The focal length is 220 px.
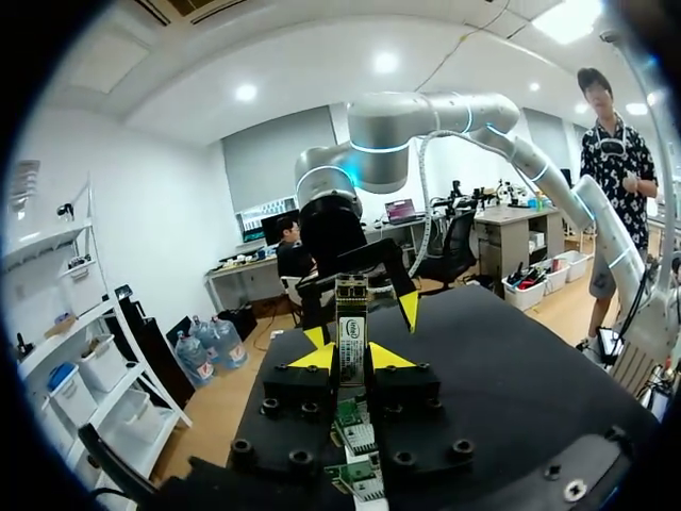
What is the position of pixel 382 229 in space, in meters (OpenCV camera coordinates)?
(0.354, -0.345, 2.485)

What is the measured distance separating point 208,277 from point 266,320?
0.93 meters

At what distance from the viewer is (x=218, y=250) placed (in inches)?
107.49

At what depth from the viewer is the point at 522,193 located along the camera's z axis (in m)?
2.25

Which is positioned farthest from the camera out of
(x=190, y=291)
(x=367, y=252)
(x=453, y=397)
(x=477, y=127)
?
(x=190, y=291)

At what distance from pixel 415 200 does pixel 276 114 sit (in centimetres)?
228.2

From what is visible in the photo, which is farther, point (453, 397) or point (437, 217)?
point (437, 217)

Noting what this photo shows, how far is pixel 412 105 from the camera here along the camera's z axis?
27.6 centimetres

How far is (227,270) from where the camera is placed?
2345 millimetres

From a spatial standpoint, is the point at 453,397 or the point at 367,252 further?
the point at 453,397

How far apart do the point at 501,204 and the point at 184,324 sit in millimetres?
4109

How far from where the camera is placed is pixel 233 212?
3115 mm

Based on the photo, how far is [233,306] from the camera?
2.90m

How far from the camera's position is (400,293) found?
229mm

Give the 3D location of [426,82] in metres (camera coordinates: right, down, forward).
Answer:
(0.955, -2.258, 2.063)

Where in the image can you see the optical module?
(352,339)

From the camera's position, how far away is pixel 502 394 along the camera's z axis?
0.26m

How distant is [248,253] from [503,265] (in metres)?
2.90
